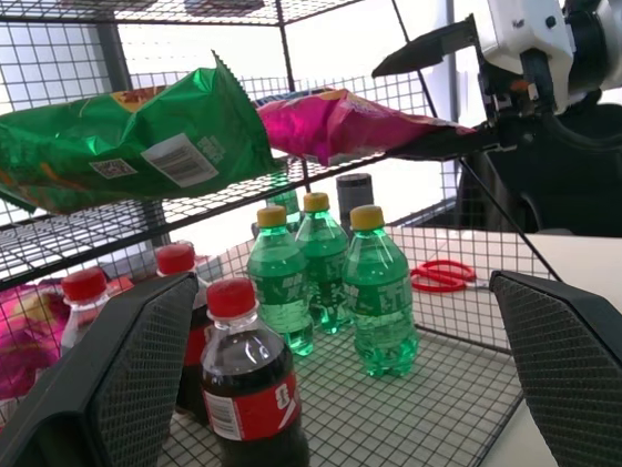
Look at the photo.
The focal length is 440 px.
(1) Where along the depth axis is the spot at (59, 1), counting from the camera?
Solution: 0.308 m
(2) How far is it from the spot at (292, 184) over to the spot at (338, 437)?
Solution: 0.207 m
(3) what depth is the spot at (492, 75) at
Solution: 0.278 m
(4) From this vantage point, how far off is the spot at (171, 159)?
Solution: 0.197 m
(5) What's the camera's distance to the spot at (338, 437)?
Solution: 0.340 m
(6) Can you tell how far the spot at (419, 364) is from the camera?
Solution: 0.417 m
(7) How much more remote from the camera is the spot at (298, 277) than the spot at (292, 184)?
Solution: 0.152 m
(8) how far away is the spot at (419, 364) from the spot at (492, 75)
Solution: 0.266 m
